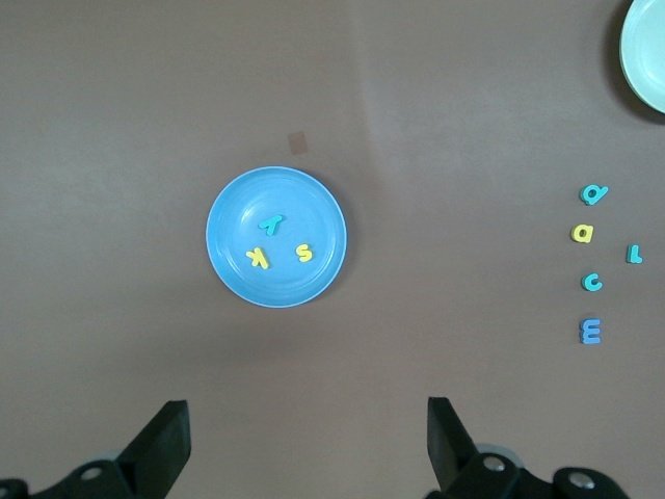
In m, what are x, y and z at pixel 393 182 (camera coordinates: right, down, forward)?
(0.081, -0.101, 0.568)

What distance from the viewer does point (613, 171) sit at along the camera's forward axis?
55.1 centimetres

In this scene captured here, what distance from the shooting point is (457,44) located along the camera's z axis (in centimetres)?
53.8

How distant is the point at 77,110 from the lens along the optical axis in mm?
575

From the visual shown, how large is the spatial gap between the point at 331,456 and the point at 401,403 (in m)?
0.141

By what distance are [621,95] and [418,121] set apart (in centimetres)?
27.4

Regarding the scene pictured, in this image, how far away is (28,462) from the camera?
65.9cm

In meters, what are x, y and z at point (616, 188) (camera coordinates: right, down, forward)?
(0.390, -0.091, 0.554)

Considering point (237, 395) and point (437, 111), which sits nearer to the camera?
point (437, 111)

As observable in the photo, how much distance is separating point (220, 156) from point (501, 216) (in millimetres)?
408

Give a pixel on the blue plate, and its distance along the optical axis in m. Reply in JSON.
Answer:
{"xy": [312, 208], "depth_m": 0.573}

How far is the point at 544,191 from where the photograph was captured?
56.0 cm

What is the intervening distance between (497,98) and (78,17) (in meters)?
0.591

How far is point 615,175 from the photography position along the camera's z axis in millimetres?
552

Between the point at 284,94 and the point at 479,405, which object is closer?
the point at 284,94

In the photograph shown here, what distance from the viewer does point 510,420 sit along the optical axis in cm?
60.8

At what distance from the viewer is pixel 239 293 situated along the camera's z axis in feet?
1.896

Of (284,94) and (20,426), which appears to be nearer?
(284,94)
